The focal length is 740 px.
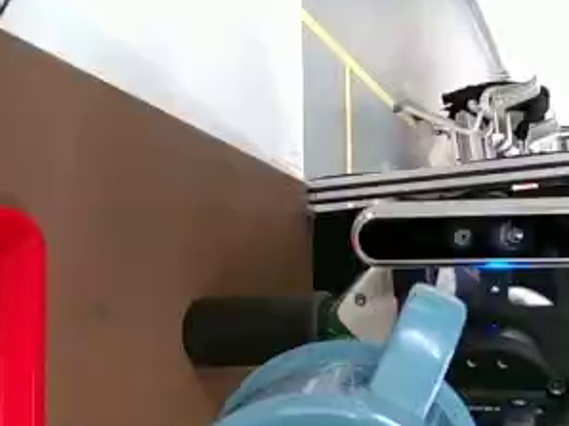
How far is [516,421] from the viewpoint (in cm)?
26.1

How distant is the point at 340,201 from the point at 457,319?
4.056 feet

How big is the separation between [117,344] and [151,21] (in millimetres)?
414

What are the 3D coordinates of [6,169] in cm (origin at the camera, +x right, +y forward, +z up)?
(-26.2, 74.2, 4.0)

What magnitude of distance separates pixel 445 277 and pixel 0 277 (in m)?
0.545

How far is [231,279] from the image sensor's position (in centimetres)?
110.6

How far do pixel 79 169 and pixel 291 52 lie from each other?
2.126 ft

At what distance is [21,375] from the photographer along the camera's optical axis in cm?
69.6

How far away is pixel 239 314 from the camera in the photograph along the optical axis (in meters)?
0.959

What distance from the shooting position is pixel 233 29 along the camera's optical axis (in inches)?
46.93

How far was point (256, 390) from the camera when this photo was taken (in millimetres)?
145

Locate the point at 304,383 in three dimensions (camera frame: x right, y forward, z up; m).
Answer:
(0.004, 0.136, -0.032)

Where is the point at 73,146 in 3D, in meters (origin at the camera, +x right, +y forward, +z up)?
(-0.223, 0.832, 0.070)

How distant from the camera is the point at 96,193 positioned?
2.803 ft

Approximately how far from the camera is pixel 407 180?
132.6 centimetres

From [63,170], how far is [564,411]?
65.1cm

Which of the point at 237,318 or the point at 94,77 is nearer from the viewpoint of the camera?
the point at 94,77

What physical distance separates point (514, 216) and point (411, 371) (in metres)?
0.147

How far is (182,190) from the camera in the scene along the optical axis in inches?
39.96
